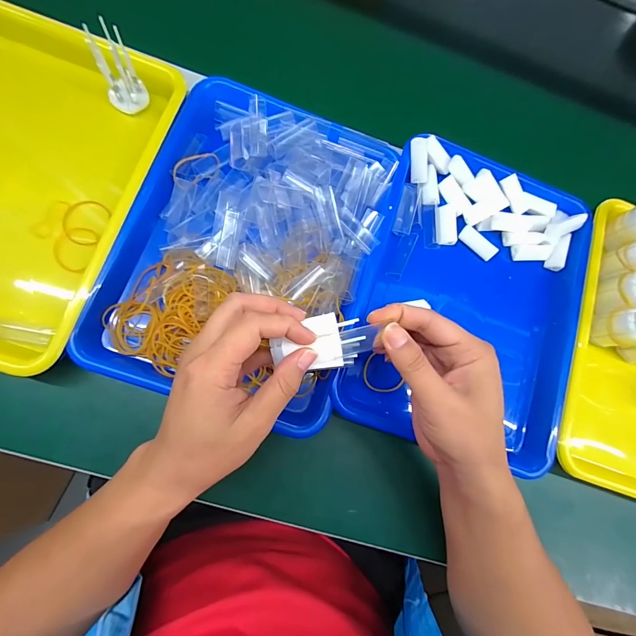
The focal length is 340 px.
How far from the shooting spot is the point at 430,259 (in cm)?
40.0

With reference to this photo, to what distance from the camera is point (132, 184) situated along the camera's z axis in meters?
0.331

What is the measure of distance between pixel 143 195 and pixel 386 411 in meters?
0.326

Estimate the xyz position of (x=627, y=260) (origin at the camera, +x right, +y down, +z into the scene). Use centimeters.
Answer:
(34.7, -6.5, 38.6)

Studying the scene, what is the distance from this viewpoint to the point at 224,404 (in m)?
0.229

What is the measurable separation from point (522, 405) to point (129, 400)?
0.418 meters

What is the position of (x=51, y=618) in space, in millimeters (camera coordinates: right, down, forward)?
(-195, 220, 253)

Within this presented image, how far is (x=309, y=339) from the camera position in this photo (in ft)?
0.833

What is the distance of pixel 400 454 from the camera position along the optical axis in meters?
0.358

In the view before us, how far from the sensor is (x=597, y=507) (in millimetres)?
386

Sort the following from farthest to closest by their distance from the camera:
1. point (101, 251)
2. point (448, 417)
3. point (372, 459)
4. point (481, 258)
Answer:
point (481, 258)
point (372, 459)
point (101, 251)
point (448, 417)

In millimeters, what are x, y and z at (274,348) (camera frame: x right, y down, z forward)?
(-33, 24, 266)

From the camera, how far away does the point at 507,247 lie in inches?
16.35

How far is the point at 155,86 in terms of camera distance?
0.367 meters

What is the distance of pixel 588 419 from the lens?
0.514m

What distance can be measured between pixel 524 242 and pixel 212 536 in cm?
51.6

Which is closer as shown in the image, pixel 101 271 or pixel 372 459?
pixel 101 271

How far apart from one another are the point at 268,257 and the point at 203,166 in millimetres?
120

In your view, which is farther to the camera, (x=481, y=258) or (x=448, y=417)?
(x=481, y=258)

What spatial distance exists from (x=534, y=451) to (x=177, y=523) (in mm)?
430

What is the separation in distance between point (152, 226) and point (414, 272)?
0.938 feet

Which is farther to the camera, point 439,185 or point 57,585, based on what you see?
point 439,185

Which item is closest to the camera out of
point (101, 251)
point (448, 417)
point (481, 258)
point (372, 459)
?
point (448, 417)
